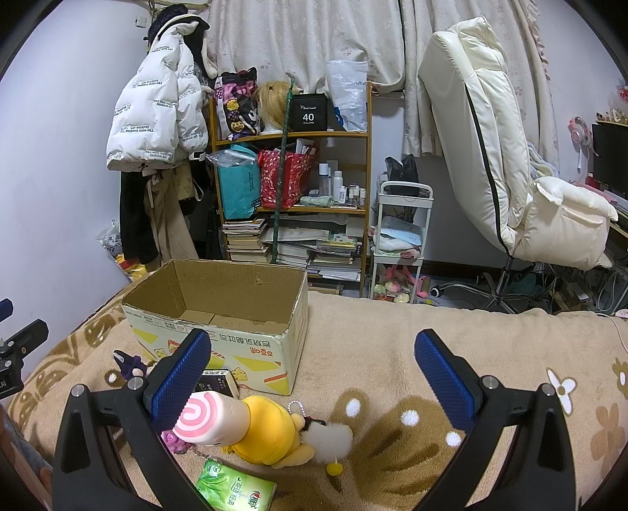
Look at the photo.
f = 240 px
<question>Who's farther from the camera here, point x=211, y=402 or point x=137, y=324?</question>
<answer>point x=137, y=324</answer>
<question>What distance separates point x=348, y=174 from point x=137, y=324 in metres?</question>
<answer>1.095</answer>
<question>Who's closer to the camera, point x=188, y=349 or point x=348, y=174?</question>
<answer>point x=188, y=349</answer>
<question>How far would I have to move to get from point x=188, y=349 to point x=452, y=194 in a straight line in metres?</question>
<answer>1.333</answer>
<question>So how far away from us is point x=213, y=93 in this picture in metres?</question>
<answer>0.828</answer>
